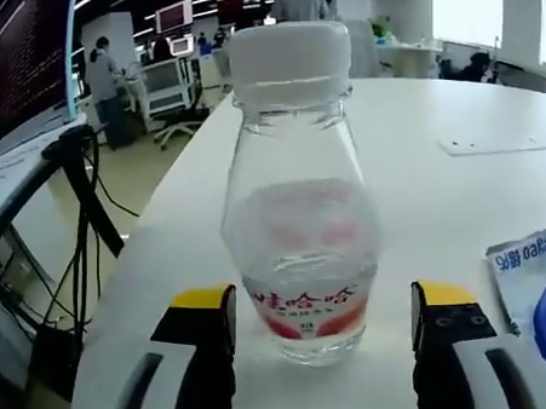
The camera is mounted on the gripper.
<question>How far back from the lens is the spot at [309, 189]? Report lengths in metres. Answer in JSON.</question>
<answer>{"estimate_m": 0.068}</answer>
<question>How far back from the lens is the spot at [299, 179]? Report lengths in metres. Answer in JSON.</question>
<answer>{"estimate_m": 0.067}</answer>
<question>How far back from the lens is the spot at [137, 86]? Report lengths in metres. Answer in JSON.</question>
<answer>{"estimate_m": 2.570}</answer>
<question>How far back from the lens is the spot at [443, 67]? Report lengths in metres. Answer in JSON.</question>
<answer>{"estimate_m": 1.803}</answer>
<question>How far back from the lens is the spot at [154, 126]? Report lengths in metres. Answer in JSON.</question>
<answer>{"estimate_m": 2.829}</answer>
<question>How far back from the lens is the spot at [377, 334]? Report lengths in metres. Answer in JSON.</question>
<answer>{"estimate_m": 0.152}</answer>
